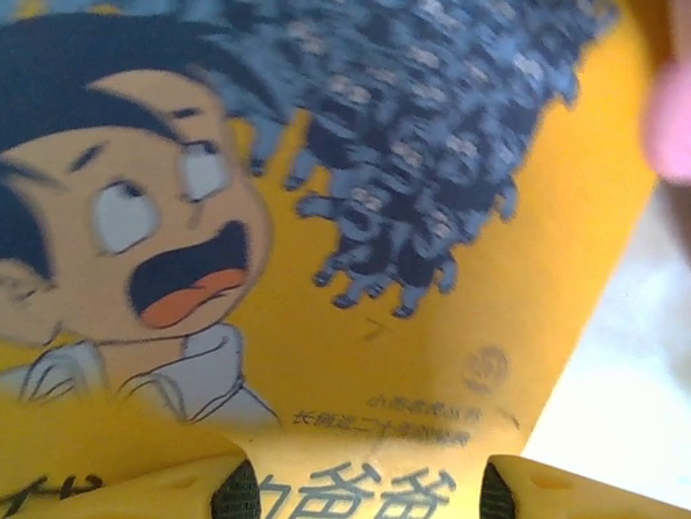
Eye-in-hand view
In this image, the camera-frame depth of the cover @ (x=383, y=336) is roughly 0.094 m.
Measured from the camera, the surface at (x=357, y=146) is 0.082 m away.
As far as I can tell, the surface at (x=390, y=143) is 0.084 m from the camera.
